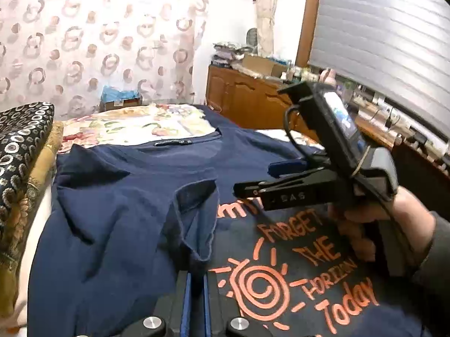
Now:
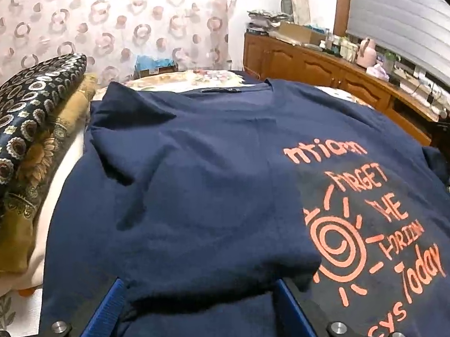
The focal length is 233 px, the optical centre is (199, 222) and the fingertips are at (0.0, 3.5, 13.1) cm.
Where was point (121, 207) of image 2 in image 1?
[85, 266]
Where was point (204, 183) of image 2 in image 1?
[151, 242]
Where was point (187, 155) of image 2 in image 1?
[137, 215]
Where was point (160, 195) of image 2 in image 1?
[115, 254]
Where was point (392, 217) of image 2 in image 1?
[320, 261]
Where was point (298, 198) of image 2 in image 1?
[231, 251]
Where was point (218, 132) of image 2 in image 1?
[166, 190]
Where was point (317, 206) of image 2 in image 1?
[247, 257]
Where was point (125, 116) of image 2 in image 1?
[85, 177]
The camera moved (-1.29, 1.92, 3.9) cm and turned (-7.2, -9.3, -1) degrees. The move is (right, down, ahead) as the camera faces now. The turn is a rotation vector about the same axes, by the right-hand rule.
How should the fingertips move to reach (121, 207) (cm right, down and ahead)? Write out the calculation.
Match in image 1: (85, 266)
Lens distortion: too large to triangulate
Depth by eye ≈ 14.3 cm
Right of the camera ≈ -5.0 cm
Down from the camera ≈ -1.0 cm
From the fingertips = (right, down, depth) - fingertips = (-5.0, -1.0, 14.3) - (0.0, 3.5, 13.1) = (-5.0, -4.5, 1.2) cm
If I closed now, would that point be between the fingertips? no
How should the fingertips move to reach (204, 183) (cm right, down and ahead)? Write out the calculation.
Match in image 1: (151, 242)
Lens distortion: small
Corrected for the turn = (151, 242) rotated by (7.2, 9.3, 1) degrees = (190, 212)
Shift in y = 212 - 183 = 29 px
Pixels from centre = 212 - 222 = -10 px
Depth = (focal length · move down - pixels from centre · move ahead) / shift = (233 · 1.92 - (-10) · 3.9) / 29 = (447.36 - (-39)) / 29 = 486.36 / 29 = 16.8 cm
Right of the camera = (x - centre x) · depth / focal length = (204 - 199) · 16.8 / 233 = 0.4 cm
Down from the camera = (y - centre y) · depth / focal length = (183 - 222) · 16.8 / 233 = -2.8 cm
From the fingertips = (right, down, depth) - fingertips = (0.4, -2.8, 16.8) - (0.0, 3.5, 13.1) = (0.4, -6.3, 3.7) cm
If I closed now, would that point be between the fingertips? no
